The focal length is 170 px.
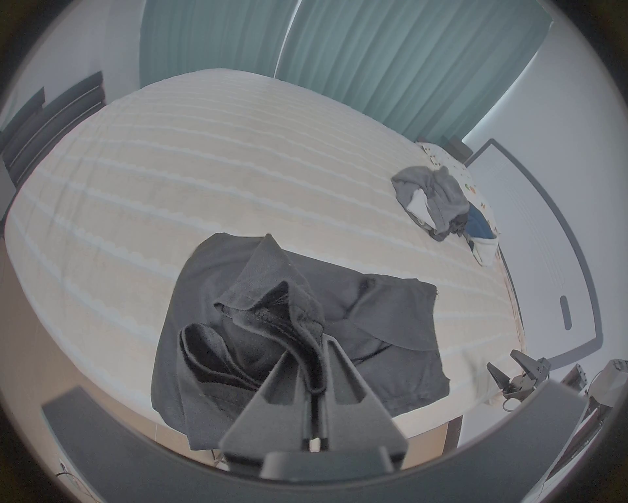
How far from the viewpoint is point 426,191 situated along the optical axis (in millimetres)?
417

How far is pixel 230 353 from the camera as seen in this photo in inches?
5.01

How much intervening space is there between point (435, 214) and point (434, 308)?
230 mm

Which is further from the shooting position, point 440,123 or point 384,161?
point 440,123

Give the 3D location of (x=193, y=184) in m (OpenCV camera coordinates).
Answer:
(-0.199, -0.112, 0.237)

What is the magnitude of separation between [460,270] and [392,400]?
1.404ft

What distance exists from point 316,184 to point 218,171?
191mm

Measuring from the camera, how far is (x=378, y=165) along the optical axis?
19.84 inches

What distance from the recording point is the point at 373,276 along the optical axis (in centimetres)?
26.0

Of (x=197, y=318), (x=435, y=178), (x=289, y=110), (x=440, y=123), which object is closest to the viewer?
(x=197, y=318)

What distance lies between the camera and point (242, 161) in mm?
297

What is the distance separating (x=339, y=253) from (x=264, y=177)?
0.644 ft

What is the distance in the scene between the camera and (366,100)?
1047 millimetres

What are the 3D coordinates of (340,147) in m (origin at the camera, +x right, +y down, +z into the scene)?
(0.083, -0.318, 0.467)

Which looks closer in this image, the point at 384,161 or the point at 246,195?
the point at 246,195

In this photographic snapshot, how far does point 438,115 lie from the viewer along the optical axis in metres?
0.997

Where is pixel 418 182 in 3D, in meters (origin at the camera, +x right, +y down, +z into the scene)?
(0.305, -0.200, 0.423)

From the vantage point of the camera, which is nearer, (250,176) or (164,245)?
(164,245)

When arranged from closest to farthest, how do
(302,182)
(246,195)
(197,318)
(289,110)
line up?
(197,318), (246,195), (302,182), (289,110)

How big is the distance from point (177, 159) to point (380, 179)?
50.0 cm

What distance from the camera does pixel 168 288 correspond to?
162 mm

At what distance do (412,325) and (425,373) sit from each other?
0.282 feet

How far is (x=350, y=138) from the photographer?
544 millimetres
